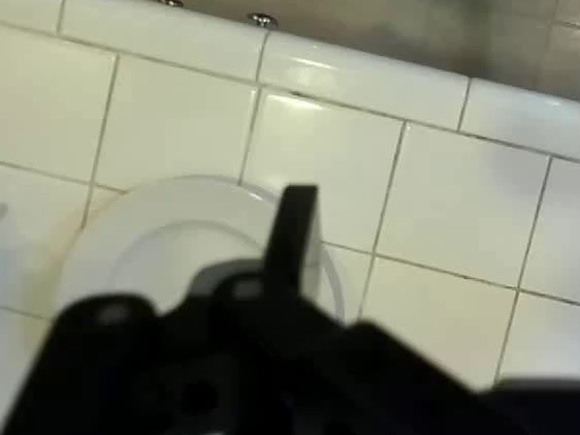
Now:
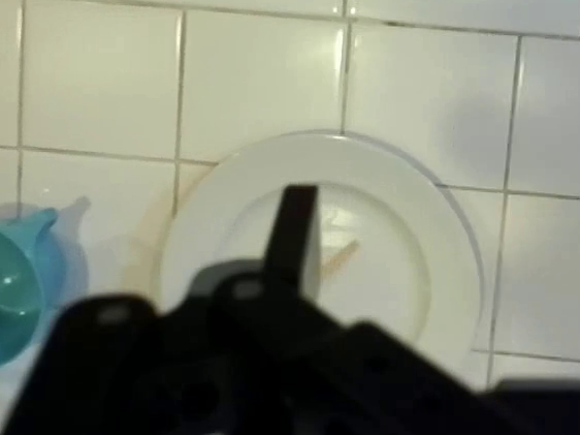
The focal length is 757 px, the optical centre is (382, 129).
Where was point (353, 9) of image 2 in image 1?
[264, 77]
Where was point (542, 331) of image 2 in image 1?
hidden
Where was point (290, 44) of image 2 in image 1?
[206, 98]
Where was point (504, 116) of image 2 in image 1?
[381, 188]
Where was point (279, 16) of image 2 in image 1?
[199, 72]
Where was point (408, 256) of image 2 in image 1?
hidden
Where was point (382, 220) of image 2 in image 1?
hidden
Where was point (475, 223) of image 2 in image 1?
[344, 277]
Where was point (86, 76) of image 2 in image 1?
[22, 98]
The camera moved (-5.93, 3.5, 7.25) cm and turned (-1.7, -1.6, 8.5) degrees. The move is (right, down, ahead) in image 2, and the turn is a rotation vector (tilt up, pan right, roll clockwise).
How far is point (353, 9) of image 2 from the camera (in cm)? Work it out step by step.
Same point in image 1: (264, 77)
Lens distortion: small
With the camera's turn undone = (264, 77) rotated by (1.7, 1.6, -8.5) degrees = (277, 71)
Shift in x = 277 - 353 = -76 px
Pixels from centre = 277 - 382 = -105 px
Depth = (focal length * move right - pixels from centre * move ahead) / shift = (757 * (-5.93) - (-105) * 7.25) / (-76) = (-4489.01 - (-761.25)) / (-76) = -3727.76 / (-76) = 49.0 cm
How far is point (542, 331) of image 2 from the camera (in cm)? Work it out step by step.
Same point in image 1: hidden, so can't triangulate
Estimated depth ~ 51.2 cm
